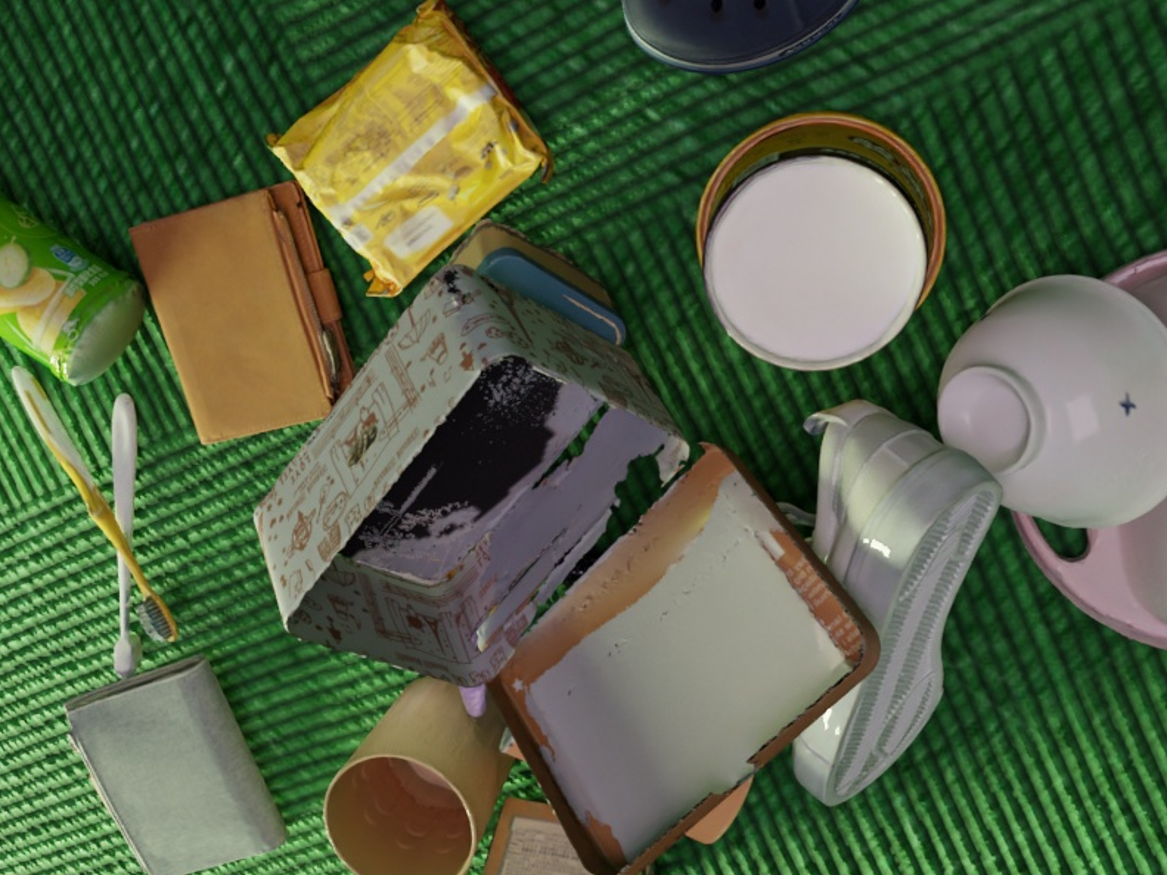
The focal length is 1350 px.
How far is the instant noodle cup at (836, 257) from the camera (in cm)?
62.1
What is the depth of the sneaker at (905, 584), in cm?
65.8
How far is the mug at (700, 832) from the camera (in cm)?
73.1
